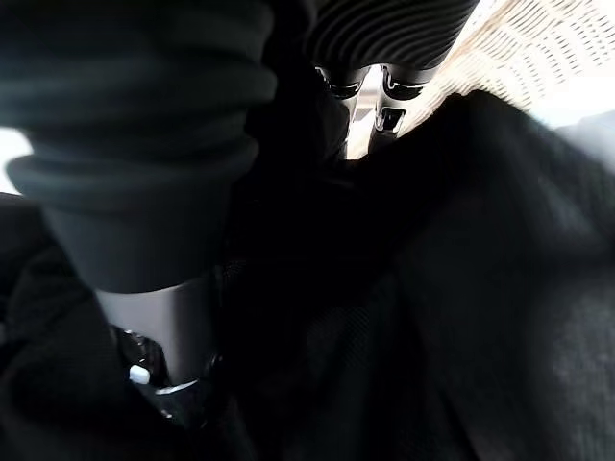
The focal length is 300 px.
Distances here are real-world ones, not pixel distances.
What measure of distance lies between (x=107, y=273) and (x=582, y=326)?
11.9 cm

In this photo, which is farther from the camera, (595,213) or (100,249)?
(595,213)

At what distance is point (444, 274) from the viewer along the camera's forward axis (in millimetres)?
96

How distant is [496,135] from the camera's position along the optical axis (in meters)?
0.102

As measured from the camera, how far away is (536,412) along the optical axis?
8.3 centimetres

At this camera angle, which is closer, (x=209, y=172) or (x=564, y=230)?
(x=209, y=172)

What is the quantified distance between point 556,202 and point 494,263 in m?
0.026

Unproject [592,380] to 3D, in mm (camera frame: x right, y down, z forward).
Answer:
(76, 34, 76)

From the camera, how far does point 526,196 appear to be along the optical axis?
0.313 ft

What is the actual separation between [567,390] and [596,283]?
0.030 metres

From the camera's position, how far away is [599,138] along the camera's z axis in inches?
3.79

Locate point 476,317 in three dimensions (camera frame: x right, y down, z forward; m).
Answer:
(0.055, 0.022, 0.091)

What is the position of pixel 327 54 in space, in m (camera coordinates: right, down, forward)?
(0.011, -0.062, 0.099)

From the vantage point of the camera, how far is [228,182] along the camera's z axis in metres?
0.066

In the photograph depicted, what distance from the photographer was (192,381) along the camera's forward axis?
0.074 metres

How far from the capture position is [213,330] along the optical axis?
0.074 m

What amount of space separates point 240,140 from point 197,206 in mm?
16

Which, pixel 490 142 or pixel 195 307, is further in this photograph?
pixel 490 142

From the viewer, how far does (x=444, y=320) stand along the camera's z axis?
9.3 cm

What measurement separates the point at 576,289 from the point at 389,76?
0.093 metres

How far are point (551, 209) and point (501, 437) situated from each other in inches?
2.66
